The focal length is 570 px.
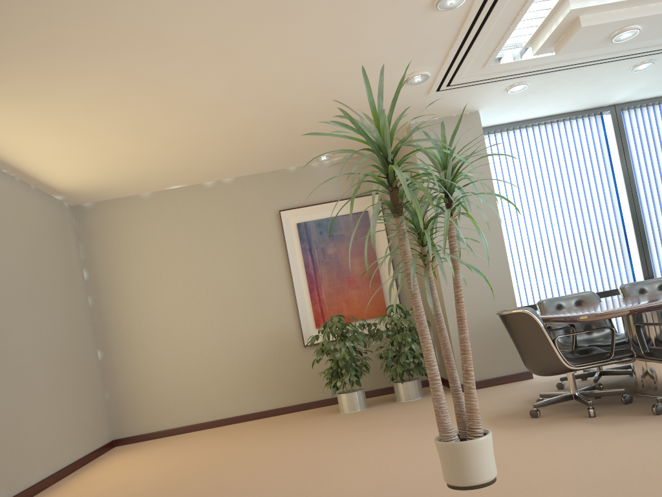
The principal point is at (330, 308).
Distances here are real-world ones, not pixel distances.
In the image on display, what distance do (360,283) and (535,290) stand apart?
219cm

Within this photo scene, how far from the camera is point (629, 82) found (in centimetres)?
637

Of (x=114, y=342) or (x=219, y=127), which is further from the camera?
(x=114, y=342)

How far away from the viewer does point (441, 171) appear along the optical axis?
2527mm

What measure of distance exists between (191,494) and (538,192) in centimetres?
555

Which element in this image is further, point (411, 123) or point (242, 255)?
point (242, 255)

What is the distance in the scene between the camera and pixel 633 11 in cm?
432

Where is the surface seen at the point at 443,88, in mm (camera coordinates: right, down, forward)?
(1077, -2119, 5475)

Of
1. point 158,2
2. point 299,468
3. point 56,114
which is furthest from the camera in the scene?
point 56,114

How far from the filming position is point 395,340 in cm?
624

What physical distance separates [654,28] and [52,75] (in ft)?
15.1

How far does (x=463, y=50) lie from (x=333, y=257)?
305 centimetres

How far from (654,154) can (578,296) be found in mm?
2954

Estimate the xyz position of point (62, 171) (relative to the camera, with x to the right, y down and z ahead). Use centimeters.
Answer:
(-275, -141, 584)

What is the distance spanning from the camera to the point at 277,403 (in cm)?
713

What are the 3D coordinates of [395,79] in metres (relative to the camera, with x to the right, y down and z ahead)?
(0.58, -2.05, 5.09)

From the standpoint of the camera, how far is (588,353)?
4.60m

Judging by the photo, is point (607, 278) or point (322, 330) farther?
point (607, 278)

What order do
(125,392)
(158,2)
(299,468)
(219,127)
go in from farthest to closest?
1. (125,392)
2. (219,127)
3. (299,468)
4. (158,2)

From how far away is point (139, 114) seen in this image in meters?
4.83

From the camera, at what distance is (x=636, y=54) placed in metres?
5.55

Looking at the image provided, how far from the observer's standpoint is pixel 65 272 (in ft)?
21.5

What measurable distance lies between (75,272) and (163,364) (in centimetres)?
152
